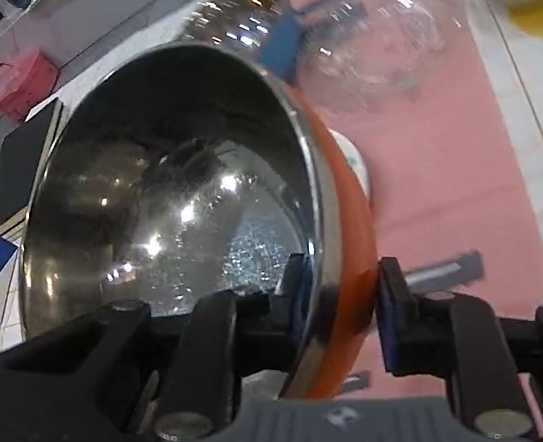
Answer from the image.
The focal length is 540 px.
Quick one: depth of the point at [421, 68]?
(A) 17.1 cm (B) 37.3 cm
Answer:
(B) 37.3 cm
Under 400 cm from the camera, the point at [62, 83]?
(A) No (B) Yes
Answer:
(B) Yes
Depth of the point at [297, 71] from the viewer?
(A) 23.4 cm (B) 6.4 cm (C) 12.2 cm (D) 44.8 cm
Answer:
(D) 44.8 cm
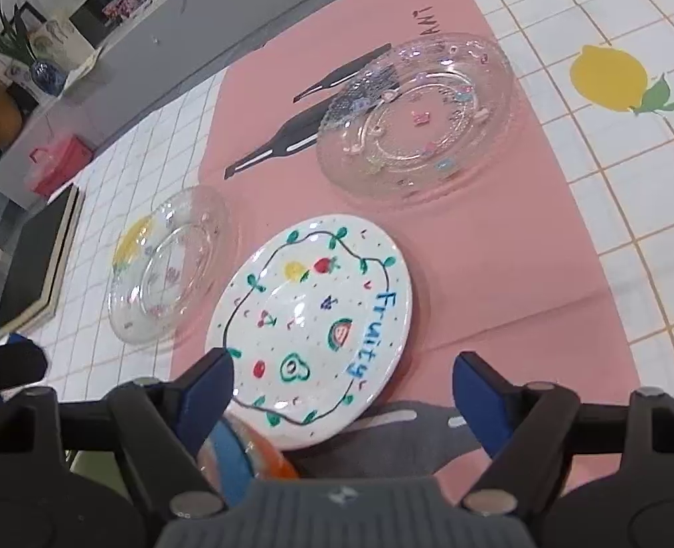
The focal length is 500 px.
Quick one: depth of the point at [52, 445]?
(A) 4.3 cm (B) 14.7 cm (C) 6.5 cm (D) 9.8 cm
Answer:
(C) 6.5 cm
Under 20 cm from the camera, the point at [543, 13]?
(A) Yes (B) No
Answer:
(B) No
Depth of the point at [122, 356] from the viewer?
(A) 23.1 cm (B) 38.8 cm
Answer:
(B) 38.8 cm
